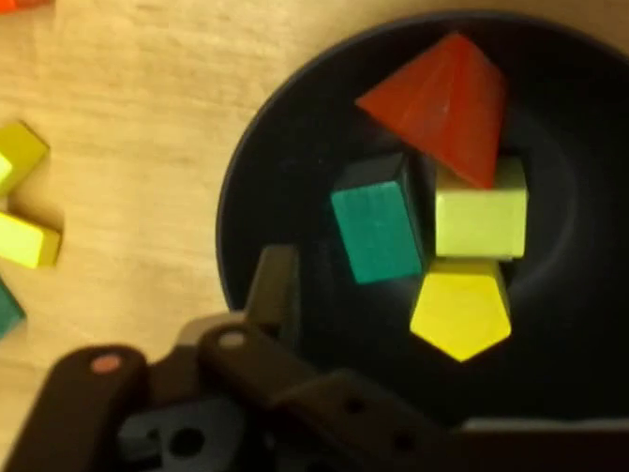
**Let me know the depth of the red pyramid-like block at column 442, row 108.
A. 22.7 cm B. 10.3 cm**
A.

**The green block at column 377, row 229 is less than 60 cm from camera, true?
A. No B. Yes**
B.

**Does the point at column 274, row 299 appear closer to the camera than the black bowl at column 606, row 201 in this picture?
A. Yes B. No**
A.

